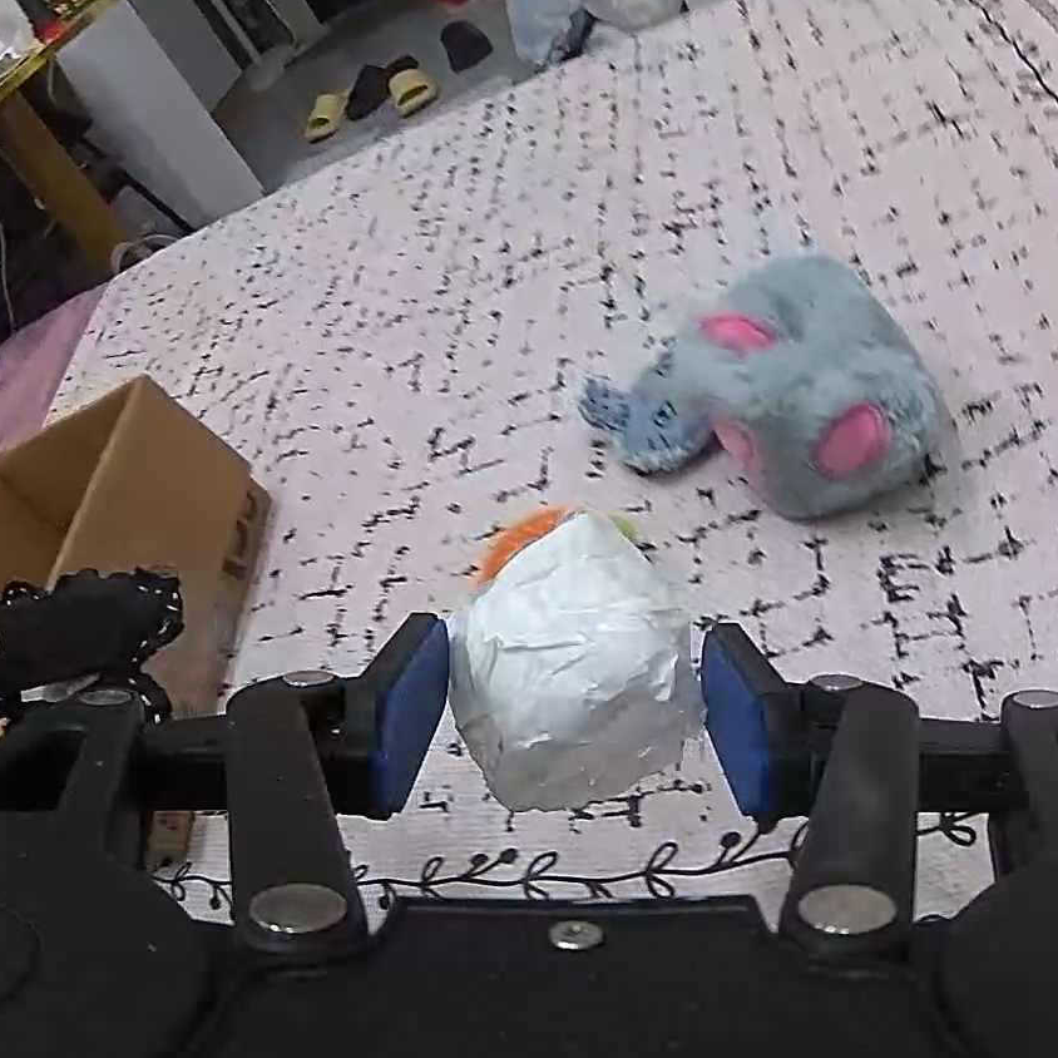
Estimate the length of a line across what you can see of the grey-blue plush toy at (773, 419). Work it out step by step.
True size ≈ 8.4 cm
Opposite edges: (704, 316), (835, 512)
Size in pixels = sqrt((835 - 704)^2 + (512 - 316)^2) = 236 px
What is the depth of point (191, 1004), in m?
0.044
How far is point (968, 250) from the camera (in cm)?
37.4
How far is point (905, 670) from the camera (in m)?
0.261
